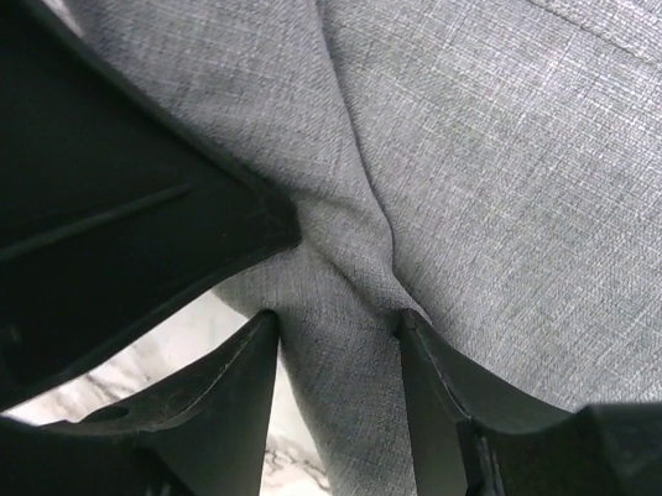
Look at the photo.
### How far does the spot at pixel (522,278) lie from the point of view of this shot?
5.7in.

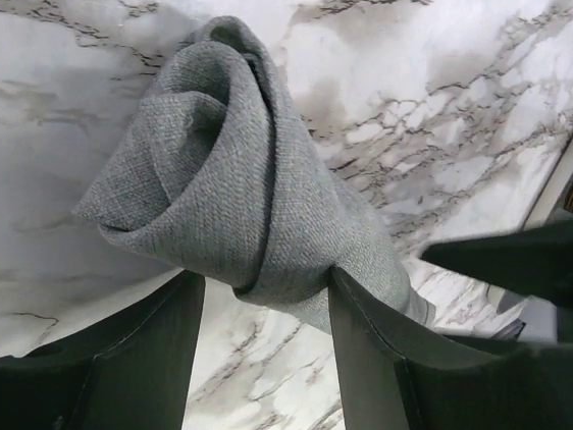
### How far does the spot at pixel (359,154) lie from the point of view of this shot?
7.6in.

